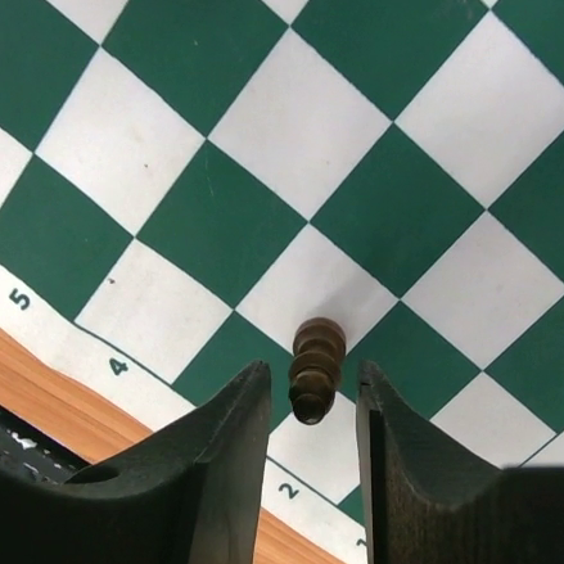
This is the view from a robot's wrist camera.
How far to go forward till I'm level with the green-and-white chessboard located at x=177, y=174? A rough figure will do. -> The green-and-white chessboard located at x=177, y=174 is 0.05 m ahead.
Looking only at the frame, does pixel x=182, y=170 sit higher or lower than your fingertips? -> Pixel x=182, y=170 is higher in the frame.
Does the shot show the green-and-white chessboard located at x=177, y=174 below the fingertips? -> No.
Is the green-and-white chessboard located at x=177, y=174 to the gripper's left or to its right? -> Left, as far as I can tell.
